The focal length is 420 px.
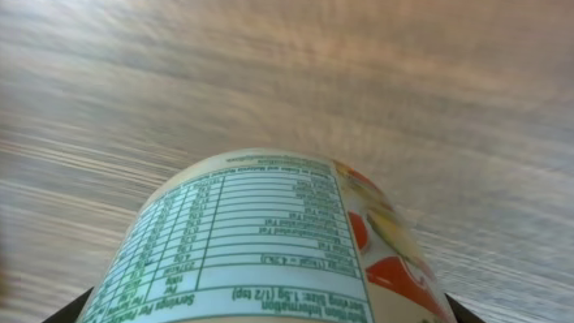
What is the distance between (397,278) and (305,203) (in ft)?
0.067

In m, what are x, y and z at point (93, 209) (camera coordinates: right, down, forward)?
(-0.092, 0.023, 0.196)

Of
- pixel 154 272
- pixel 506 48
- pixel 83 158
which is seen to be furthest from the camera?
pixel 83 158

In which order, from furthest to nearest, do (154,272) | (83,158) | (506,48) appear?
(83,158), (506,48), (154,272)

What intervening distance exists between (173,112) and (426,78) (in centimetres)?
10.8

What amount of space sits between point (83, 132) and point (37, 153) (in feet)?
0.087

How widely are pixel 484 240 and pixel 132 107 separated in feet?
0.542

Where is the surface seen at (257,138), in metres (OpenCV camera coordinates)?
(-0.013, -0.010, 0.184)

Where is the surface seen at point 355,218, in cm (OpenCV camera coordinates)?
(1.3, 1.0, 7.9)

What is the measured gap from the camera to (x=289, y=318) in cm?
5.6

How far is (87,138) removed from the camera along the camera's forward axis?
0.619ft

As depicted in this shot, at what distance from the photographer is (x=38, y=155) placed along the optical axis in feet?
0.630

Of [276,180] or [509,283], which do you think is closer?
[276,180]

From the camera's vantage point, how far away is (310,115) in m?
0.180

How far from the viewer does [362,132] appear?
0.180 m

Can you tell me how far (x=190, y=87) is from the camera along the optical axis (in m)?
0.181

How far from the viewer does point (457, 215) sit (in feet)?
0.609

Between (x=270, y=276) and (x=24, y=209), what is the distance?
7.31 inches

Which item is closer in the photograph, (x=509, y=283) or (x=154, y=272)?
(x=154, y=272)

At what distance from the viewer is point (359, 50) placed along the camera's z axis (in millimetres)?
173

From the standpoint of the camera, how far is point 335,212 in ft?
0.257

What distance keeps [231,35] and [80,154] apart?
3.50 inches

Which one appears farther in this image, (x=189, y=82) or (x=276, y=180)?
(x=189, y=82)
